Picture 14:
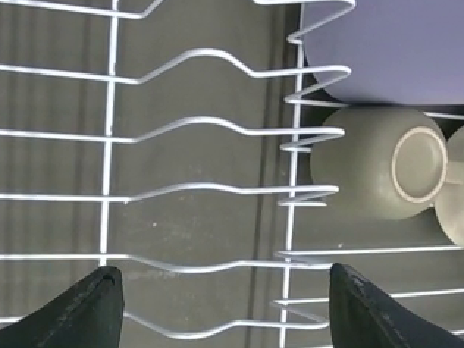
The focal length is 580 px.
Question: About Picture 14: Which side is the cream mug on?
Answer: Right.

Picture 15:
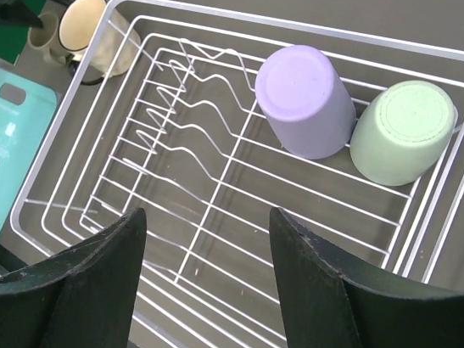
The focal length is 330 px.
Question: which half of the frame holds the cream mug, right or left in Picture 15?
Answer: Left.

